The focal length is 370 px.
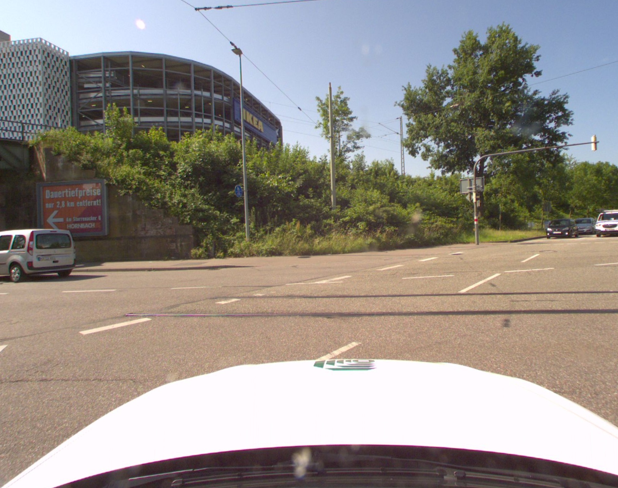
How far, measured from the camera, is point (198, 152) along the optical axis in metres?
21.8

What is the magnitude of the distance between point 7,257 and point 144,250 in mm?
5925

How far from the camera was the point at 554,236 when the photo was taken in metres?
26.0

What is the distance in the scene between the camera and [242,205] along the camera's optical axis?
70.4ft

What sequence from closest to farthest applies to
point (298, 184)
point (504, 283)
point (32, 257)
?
point (504, 283) → point (32, 257) → point (298, 184)

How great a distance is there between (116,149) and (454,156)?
31.2m

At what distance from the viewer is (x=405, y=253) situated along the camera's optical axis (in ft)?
57.8

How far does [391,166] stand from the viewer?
1500 inches

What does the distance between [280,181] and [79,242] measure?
32.8ft

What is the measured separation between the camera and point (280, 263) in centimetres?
1602

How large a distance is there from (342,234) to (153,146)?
1293 cm

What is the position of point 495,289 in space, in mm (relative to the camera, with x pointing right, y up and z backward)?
(3913, -929, -7579)

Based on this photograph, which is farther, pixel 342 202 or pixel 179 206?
pixel 342 202

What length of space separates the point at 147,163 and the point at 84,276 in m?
9.30

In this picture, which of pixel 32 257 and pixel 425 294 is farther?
pixel 32 257

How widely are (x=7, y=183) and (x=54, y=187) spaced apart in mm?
5025

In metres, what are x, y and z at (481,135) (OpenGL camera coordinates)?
(15.99, 9.85, -32.68)

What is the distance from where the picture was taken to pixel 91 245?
1993 centimetres

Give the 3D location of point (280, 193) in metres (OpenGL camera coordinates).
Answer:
(-1.47, 2.83, -20.76)

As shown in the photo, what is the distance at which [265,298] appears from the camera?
803 cm

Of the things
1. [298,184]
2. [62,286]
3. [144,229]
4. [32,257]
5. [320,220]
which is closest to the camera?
[62,286]

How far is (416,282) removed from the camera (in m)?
8.99

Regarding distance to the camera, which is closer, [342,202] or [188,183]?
[188,183]
